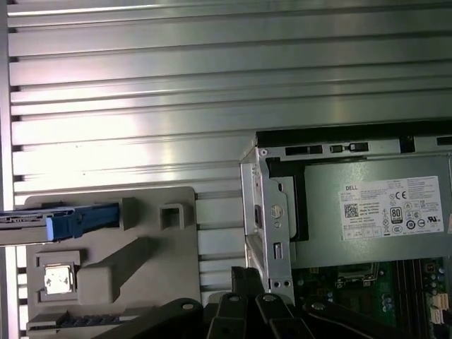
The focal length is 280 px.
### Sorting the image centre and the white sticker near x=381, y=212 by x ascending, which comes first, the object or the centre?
the centre

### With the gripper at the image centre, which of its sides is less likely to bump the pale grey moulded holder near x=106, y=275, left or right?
right

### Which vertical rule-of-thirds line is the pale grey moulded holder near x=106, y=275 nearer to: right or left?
left

